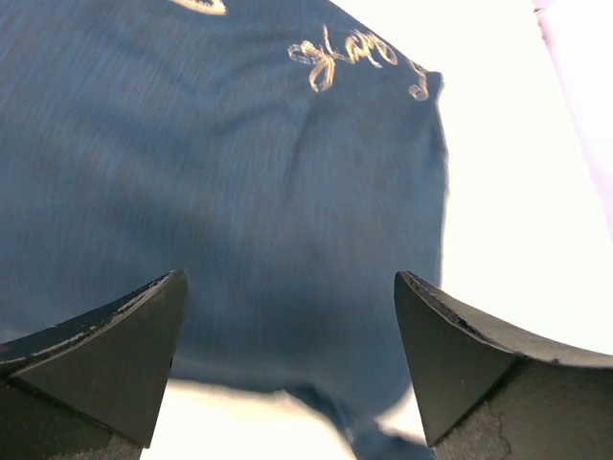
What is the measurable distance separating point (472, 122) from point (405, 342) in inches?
20.67

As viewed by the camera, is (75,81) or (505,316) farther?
(505,316)

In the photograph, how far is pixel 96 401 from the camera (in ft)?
0.278

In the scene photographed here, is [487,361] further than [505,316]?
No

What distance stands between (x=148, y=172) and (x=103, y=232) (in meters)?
0.033

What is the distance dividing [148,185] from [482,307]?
44.8 cm

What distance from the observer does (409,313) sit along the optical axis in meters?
0.129

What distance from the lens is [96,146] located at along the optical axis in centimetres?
16.4

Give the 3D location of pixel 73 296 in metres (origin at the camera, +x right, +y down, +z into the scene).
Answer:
(-0.097, 0.026, 0.157)

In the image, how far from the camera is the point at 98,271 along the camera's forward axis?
6.37 inches

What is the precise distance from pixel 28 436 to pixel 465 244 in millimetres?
505

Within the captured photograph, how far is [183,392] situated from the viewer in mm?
319

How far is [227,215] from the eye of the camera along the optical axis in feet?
0.634

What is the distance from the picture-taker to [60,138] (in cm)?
15.8

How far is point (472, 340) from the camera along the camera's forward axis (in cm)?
8.1

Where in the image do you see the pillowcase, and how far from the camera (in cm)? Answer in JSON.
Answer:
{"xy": [239, 172], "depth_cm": 20.0}

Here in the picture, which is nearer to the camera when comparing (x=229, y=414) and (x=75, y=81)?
(x=75, y=81)

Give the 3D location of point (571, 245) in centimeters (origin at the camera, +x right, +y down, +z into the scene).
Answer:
(42.8, 1.8, 59.7)
